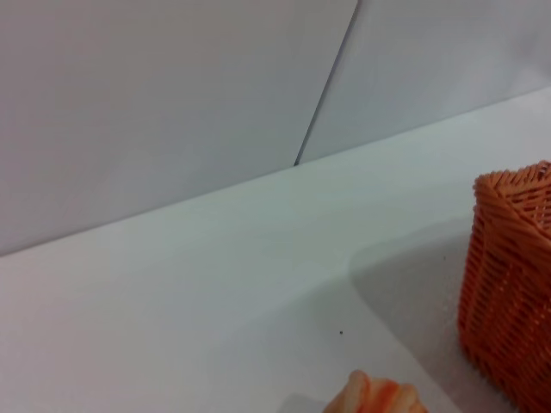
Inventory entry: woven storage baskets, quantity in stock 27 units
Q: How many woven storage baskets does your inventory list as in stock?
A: 27 units
Q: Find out if the surface at 378,37 is farther than 74 centimeters from the camera
A: No.
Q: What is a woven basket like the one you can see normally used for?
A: Holding or carrying things
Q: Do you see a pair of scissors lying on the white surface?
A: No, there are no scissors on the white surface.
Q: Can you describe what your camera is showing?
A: A reddish-orange woven basket stands at the right of a plain white surface with a pale upright panel behind it, and part of a ridged orange-and-cream object shows at the bottom edge.
